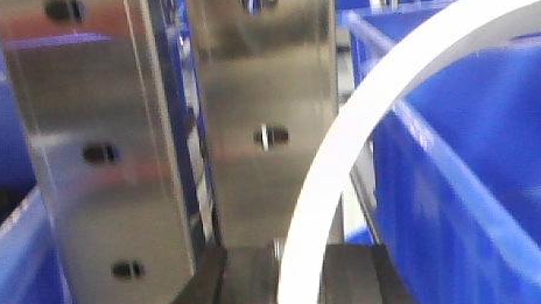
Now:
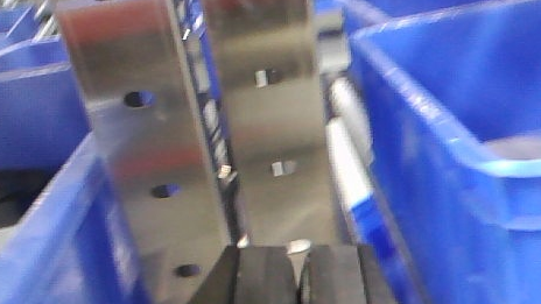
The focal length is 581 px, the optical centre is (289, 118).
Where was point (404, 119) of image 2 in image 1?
[419, 172]
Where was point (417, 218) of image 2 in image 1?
[429, 291]
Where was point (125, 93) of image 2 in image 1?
[82, 143]
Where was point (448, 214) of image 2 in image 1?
out of view
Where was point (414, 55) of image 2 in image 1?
[430, 93]
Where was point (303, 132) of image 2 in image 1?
hidden
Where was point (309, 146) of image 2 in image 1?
hidden
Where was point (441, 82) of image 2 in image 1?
[457, 125]
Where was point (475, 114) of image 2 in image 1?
[491, 163]
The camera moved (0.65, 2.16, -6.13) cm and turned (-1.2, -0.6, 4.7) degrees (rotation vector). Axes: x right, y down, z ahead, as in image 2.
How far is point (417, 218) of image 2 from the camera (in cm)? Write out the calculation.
In image 1: (429, 291)
Lens distortion: small
Without the rotation = (429, 291) rotated by (1.2, 0.6, -4.7) degrees = (448, 266)
Disparity in y = 266 − 218 = 48 px
Pixels from centre = 266 − 118 = 148 px
Depth = (focal length × move down − pixels from centre × move ahead) ÷ disparity = (581 × 2.16 − 148 × (-6.13)) ÷ 48 = (1254.96 − (-907.24)) ÷ 48 = 2162.2 ÷ 48 = 45.0 cm
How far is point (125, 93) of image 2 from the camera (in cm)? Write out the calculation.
In image 1: (82, 143)
Lens distortion: small
Without the rotation = (82, 143) rotated by (1.2, 0.6, -4.7) degrees = (91, 147)
Disparity in y = 147 − 93 = 54 px
Pixels from centre = 147 − 118 = 29 px
Depth = (focal length × move down − pixels from centre × move ahead) ÷ disparity = (581 × 2.16 − 29 × (-6.13)) ÷ 54 = (1254.96 − (-177.77)) ÷ 54 = 1432.73 ÷ 54 = 26.5 cm
